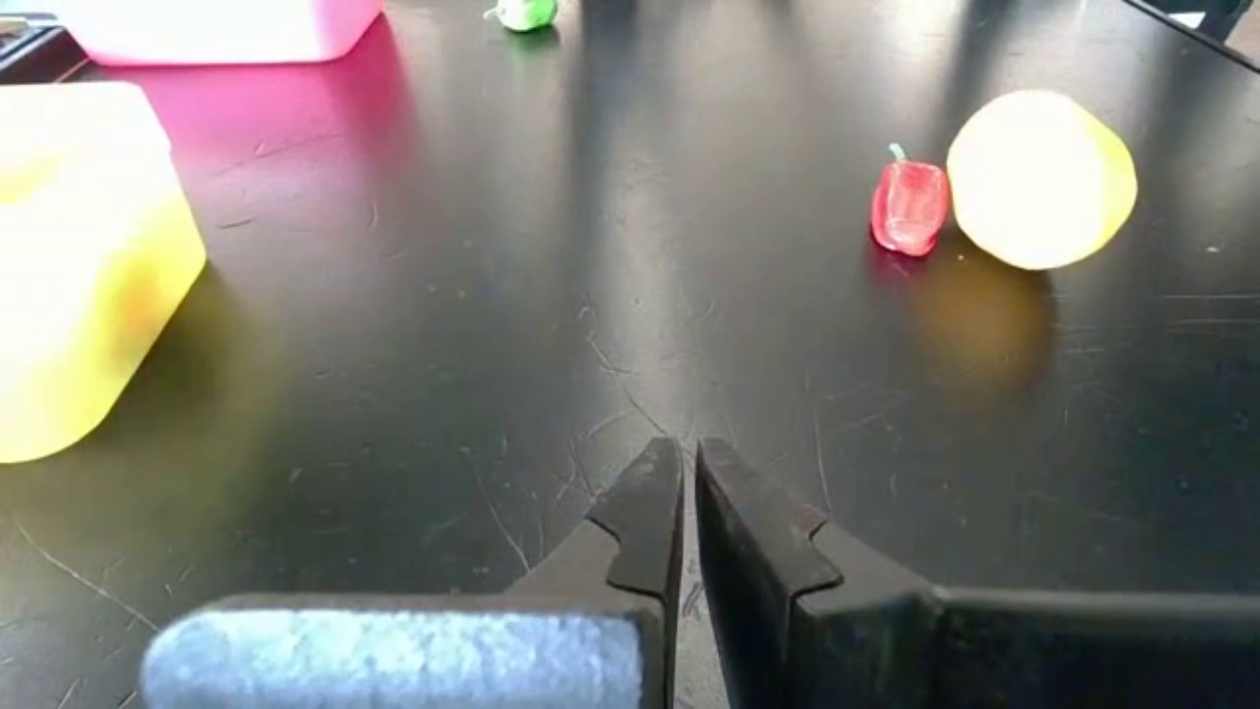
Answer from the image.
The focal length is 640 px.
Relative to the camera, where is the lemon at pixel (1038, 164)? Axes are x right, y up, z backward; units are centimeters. 13.9, 6.7, -21.7
